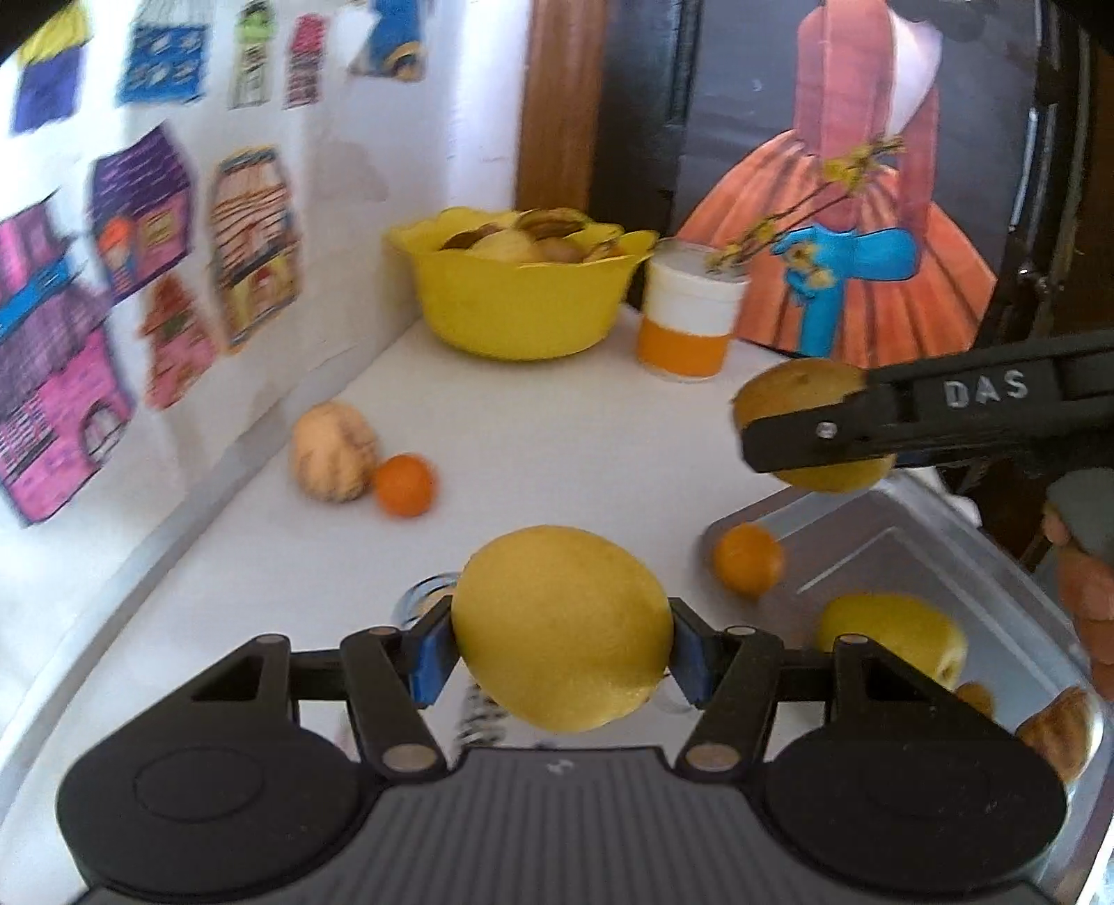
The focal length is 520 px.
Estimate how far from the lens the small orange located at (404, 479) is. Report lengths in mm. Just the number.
250
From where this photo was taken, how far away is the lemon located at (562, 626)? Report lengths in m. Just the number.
0.11
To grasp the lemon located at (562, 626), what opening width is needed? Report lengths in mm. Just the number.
57
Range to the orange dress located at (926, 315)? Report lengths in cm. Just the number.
68
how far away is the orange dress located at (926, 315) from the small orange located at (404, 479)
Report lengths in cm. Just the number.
86
